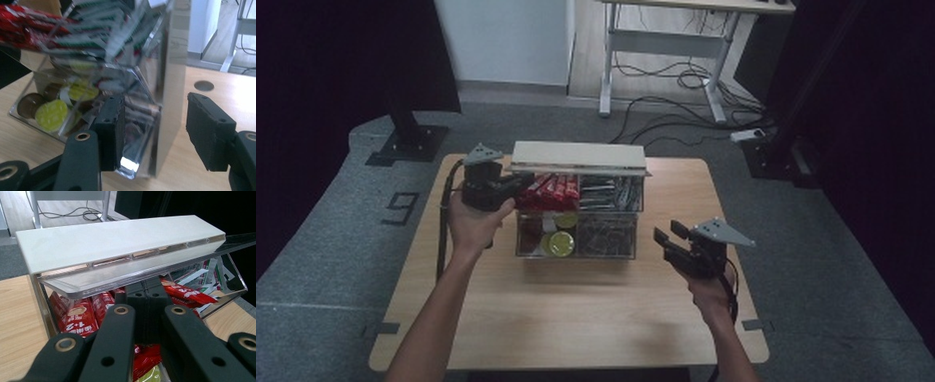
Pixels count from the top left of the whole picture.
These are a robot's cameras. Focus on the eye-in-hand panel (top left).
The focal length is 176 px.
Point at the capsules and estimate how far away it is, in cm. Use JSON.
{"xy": [52, 113], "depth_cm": 27.9}
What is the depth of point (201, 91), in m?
0.441
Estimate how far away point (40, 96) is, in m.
0.334
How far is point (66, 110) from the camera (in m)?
0.272
